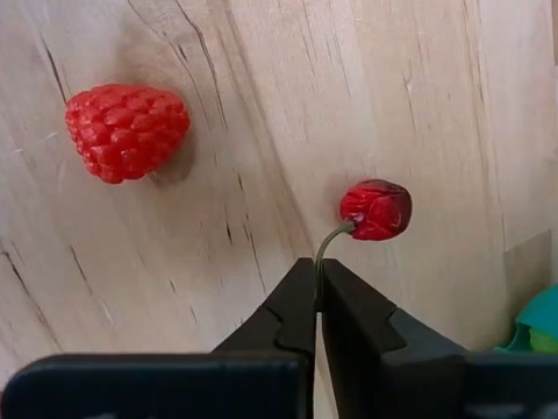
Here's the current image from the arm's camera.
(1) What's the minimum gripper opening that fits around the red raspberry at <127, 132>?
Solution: 2.7 cm
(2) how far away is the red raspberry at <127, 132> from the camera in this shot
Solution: 8.3 cm
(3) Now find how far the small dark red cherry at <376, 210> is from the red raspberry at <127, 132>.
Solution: 7.3 cm
